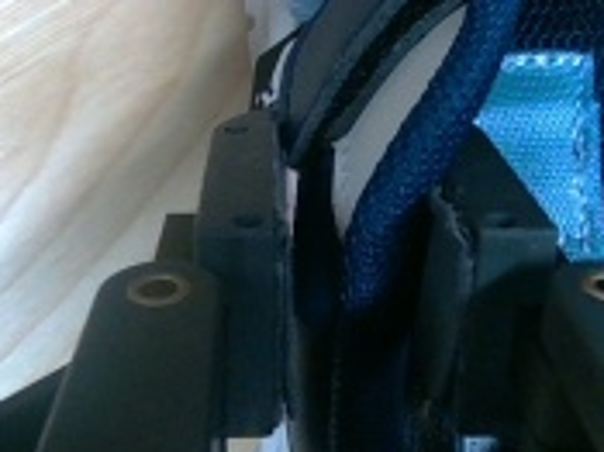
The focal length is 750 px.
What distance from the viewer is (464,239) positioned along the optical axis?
84mm

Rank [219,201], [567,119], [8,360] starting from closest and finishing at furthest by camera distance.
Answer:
[219,201] < [567,119] < [8,360]

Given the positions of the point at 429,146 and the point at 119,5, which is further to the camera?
the point at 119,5

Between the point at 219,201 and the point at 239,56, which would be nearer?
the point at 219,201

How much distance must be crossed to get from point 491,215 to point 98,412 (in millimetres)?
48

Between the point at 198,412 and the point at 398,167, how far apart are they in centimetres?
4.4

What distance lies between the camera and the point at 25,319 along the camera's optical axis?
16.1 cm

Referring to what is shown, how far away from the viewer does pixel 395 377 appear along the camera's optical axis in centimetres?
9.5

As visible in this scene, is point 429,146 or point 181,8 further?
point 181,8

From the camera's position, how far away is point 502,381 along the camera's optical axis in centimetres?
8.8

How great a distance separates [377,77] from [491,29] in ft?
0.050

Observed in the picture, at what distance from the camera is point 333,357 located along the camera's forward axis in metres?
0.094

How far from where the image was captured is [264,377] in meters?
0.086

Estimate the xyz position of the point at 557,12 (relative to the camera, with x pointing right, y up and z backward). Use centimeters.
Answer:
(4.1, 3.4, -12.0)

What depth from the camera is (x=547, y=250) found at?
8.3 cm

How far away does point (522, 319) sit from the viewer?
85 millimetres

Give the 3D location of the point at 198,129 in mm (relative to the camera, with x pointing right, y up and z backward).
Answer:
(-23, 22, -168)

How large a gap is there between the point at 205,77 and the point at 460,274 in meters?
0.101

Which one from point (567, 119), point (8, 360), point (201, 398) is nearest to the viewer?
point (201, 398)

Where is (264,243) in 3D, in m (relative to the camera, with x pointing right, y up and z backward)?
(-0.004, -0.002, -0.083)

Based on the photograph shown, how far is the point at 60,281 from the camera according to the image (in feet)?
0.533

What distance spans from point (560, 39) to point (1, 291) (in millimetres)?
123
